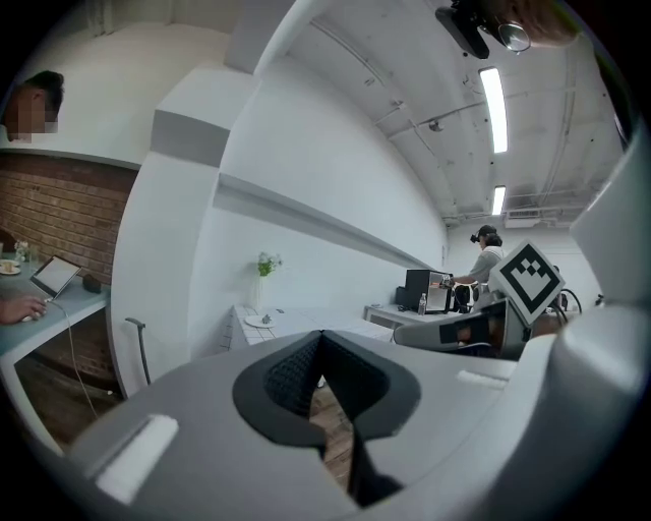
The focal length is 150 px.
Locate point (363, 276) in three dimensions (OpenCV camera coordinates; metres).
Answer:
(0.407, 0.178, 1.566)

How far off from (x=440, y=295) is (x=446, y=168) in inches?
91.30

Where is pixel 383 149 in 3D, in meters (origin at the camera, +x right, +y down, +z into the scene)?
(0.780, -1.449, 1.690)

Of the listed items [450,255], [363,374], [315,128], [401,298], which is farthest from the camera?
[450,255]

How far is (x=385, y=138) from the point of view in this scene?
1736 millimetres

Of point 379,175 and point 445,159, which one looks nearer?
point 379,175

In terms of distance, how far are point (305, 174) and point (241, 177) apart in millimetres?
423

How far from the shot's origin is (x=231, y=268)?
0.824m

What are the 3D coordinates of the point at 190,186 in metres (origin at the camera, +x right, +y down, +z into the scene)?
(-0.618, -0.336, 0.536)

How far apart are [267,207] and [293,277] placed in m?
0.515

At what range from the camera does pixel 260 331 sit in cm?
57.9

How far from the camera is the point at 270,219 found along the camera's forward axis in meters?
0.964

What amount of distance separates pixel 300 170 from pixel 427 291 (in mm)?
1638

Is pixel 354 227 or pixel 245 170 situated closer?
pixel 245 170

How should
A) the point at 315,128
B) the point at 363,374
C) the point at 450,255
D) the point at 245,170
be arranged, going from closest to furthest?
the point at 363,374 → the point at 245,170 → the point at 315,128 → the point at 450,255

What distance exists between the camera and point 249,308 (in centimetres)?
84.5

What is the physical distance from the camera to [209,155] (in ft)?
1.784

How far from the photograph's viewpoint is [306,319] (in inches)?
34.52

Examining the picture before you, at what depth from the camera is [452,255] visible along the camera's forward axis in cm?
409.7

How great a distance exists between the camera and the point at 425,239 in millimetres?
2540

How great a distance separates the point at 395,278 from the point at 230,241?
6.468 feet

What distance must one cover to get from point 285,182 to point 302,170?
0.175 metres

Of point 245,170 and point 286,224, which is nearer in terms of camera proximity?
point 245,170
